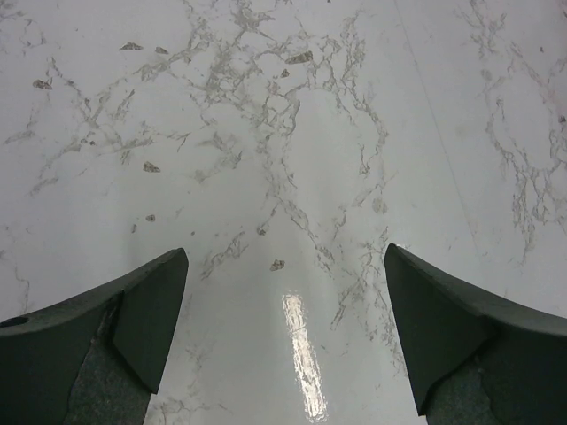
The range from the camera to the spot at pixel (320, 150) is 26 centimeters.
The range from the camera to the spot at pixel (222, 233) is 23 centimeters.
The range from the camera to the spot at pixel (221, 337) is 21 centimeters.
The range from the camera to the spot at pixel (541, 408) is 6 centimeters.
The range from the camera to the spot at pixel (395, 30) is 32 centimeters.
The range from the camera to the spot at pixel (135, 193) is 22 centimeters.
